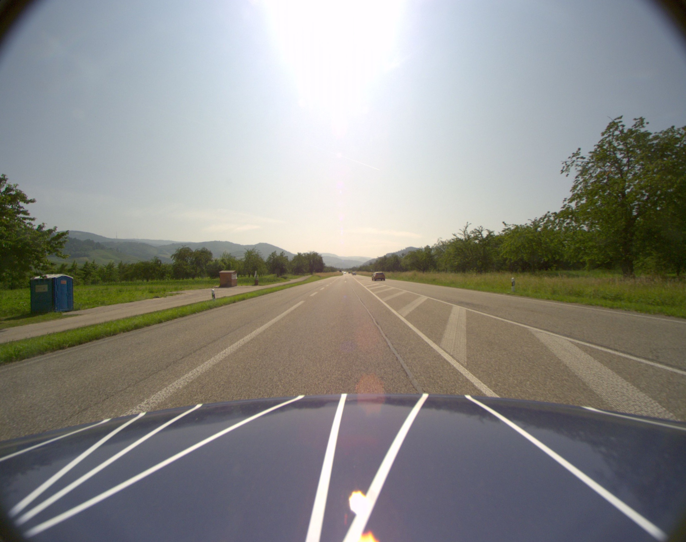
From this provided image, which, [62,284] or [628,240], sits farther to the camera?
[628,240]

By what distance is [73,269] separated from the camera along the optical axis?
211ft

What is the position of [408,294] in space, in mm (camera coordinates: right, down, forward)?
(4286, 1374, 16064)

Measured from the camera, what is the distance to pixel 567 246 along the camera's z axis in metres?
27.3

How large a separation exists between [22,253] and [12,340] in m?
4.28

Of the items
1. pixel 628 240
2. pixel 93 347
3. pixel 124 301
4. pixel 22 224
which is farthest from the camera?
pixel 124 301

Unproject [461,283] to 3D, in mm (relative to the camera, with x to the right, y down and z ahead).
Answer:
(11307, 974, 23232)

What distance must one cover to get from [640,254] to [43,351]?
30.5 m

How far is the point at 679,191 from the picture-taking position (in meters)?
13.8

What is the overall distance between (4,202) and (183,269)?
2439 inches

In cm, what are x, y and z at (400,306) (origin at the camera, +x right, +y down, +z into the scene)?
(256, 148, 1094)

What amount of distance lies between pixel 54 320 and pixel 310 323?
47.4 ft

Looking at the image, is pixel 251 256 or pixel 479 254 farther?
pixel 251 256

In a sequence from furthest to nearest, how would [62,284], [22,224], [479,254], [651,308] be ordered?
1. [479,254]
2. [62,284]
3. [22,224]
4. [651,308]

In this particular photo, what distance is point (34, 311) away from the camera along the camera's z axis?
1349cm

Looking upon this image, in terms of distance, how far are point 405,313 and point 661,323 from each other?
274 inches

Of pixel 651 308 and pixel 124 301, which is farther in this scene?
pixel 124 301

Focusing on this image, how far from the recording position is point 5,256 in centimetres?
1000

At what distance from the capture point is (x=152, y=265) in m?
66.0

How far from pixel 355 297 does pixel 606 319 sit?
1049 cm

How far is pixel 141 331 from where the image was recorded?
754cm

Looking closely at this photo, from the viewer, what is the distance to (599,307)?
29.4ft

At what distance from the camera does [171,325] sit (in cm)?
842
